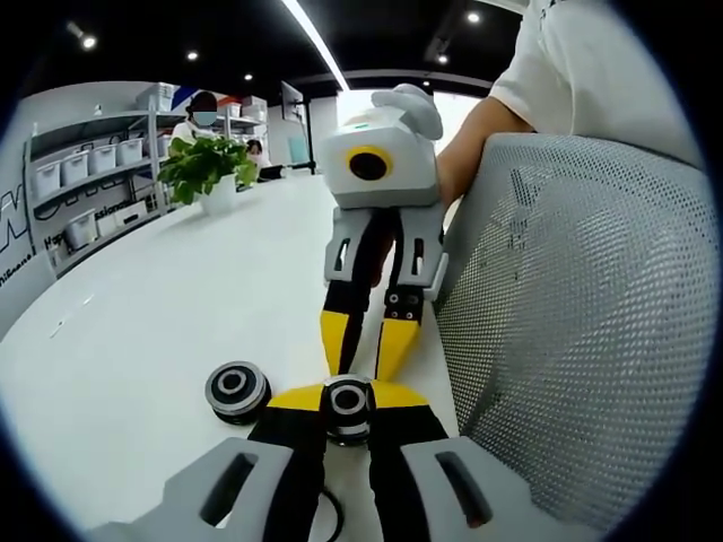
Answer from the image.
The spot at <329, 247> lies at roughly 181 millimetres from the camera.
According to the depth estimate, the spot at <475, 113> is 240 millimetres from the camera.
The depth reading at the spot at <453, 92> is 3852 millimetres.
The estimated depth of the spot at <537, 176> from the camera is 143 millimetres.
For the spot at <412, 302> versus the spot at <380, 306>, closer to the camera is the spot at <412, 302>.
